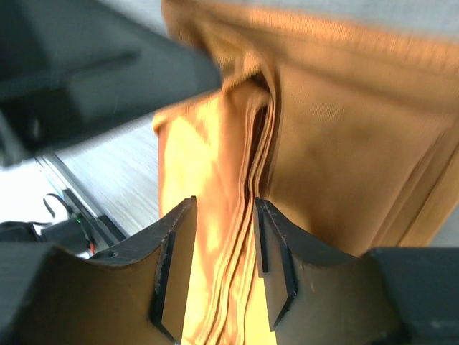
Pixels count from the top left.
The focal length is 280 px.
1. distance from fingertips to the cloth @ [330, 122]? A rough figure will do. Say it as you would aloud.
Seven centimetres.
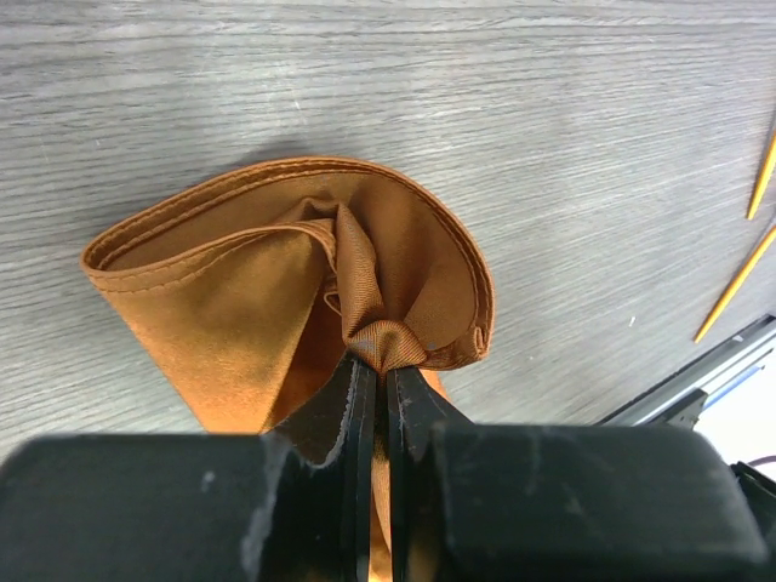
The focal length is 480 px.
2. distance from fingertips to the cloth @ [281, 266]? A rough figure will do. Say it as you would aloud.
Four centimetres.
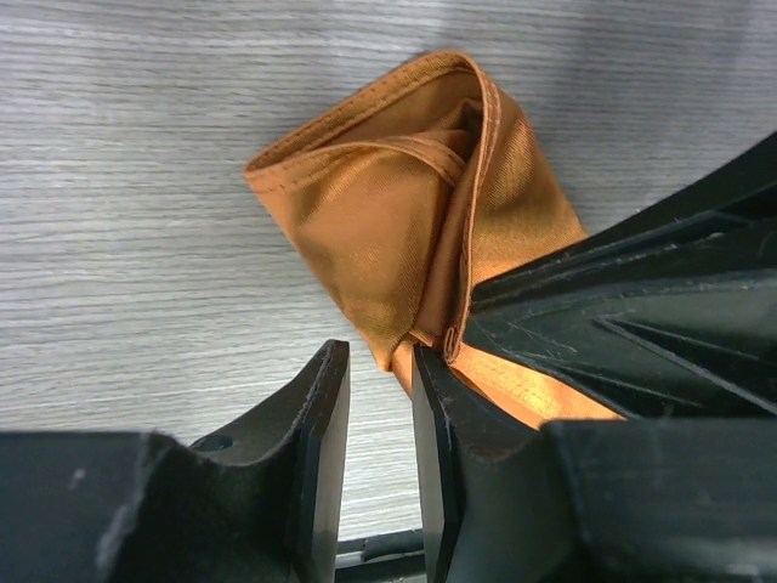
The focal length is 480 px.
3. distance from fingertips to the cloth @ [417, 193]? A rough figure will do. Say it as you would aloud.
Five centimetres.
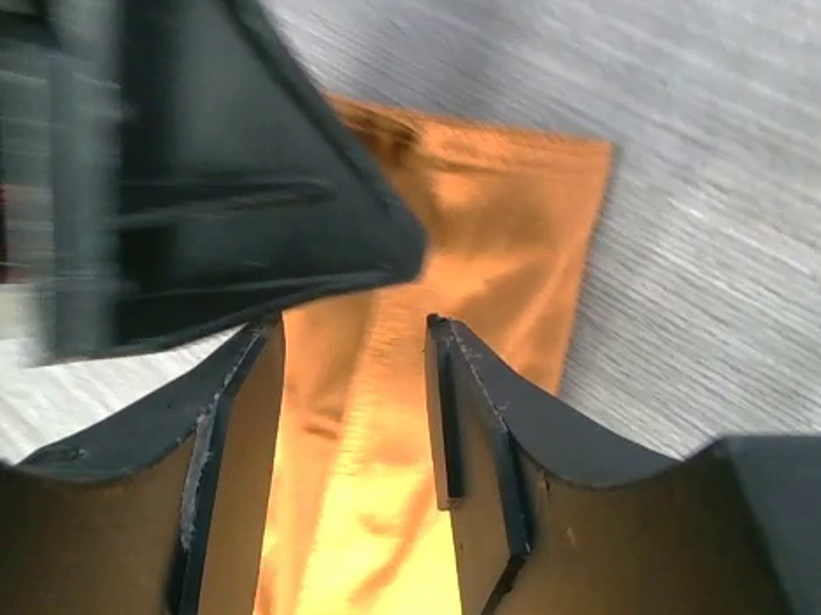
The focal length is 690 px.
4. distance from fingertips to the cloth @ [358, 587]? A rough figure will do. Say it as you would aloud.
Eleven centimetres.
